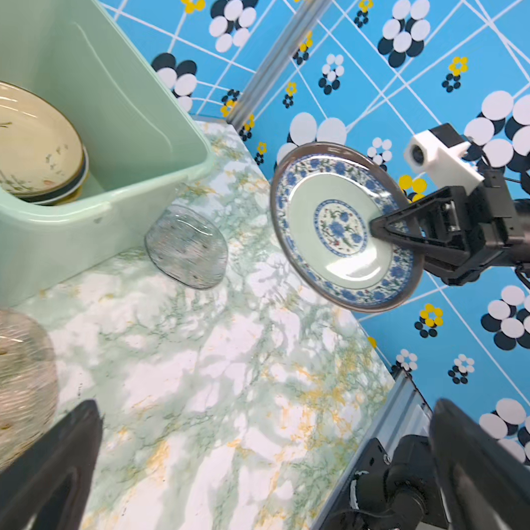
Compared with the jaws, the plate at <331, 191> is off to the right.
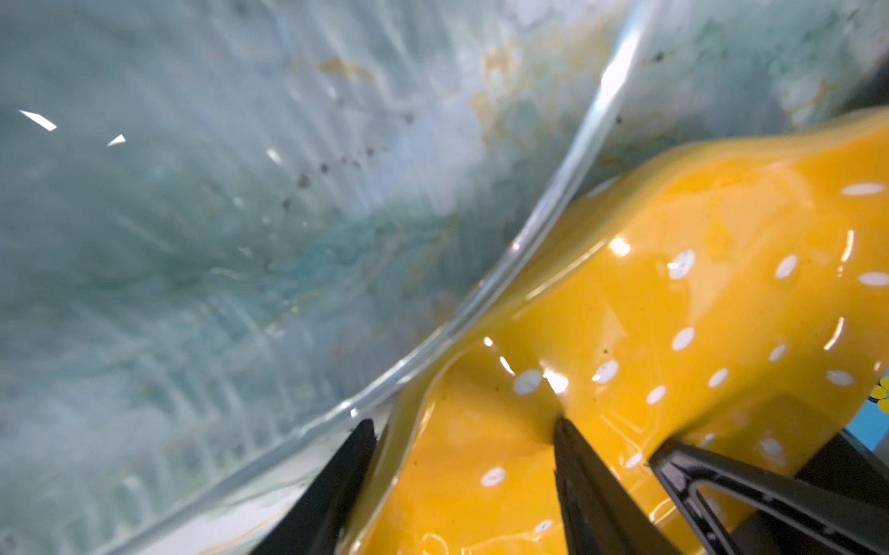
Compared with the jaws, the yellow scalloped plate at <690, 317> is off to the right.
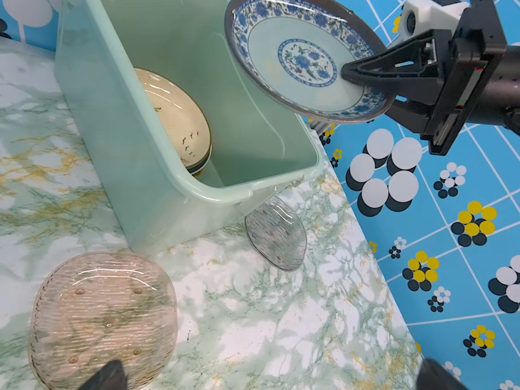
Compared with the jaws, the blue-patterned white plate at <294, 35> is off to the right.
